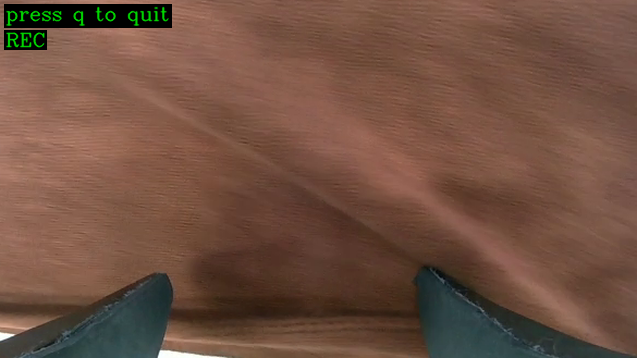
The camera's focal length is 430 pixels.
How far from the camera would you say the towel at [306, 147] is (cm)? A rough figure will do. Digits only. 13
